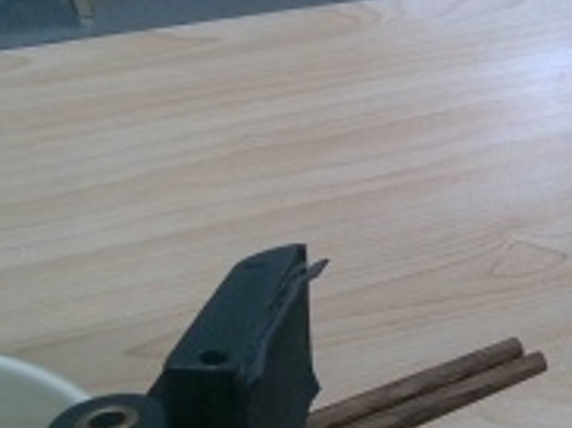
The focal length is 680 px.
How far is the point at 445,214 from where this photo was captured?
0.257 m

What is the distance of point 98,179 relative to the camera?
11.21 inches

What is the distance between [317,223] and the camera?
25.9 centimetres

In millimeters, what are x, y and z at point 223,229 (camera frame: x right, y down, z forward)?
(-22, 6, 261)

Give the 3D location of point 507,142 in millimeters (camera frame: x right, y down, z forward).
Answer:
(95, -31, 282)

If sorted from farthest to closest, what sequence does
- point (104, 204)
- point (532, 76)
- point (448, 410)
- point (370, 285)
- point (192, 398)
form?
point (532, 76) → point (104, 204) → point (370, 285) → point (448, 410) → point (192, 398)

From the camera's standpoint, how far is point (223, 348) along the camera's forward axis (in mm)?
75

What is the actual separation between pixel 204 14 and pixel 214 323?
1.443 metres

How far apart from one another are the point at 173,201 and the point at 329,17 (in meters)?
0.140

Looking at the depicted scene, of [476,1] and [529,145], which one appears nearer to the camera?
[529,145]

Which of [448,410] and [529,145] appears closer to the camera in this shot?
[448,410]

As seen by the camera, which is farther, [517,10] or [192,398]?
[517,10]

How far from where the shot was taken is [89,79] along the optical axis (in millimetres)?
329

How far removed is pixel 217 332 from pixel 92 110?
0.253 metres

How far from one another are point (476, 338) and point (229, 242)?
0.097 m

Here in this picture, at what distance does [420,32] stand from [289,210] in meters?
0.135

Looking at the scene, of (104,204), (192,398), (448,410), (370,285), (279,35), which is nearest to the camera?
(192,398)

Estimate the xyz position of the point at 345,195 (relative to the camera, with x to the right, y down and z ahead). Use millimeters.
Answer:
(24, -7, 268)

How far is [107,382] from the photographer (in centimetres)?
22.2

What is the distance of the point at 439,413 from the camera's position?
0.416 ft

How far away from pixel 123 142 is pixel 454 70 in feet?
0.499

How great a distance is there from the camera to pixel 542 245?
24.3 cm

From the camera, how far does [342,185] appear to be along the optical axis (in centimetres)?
27.2
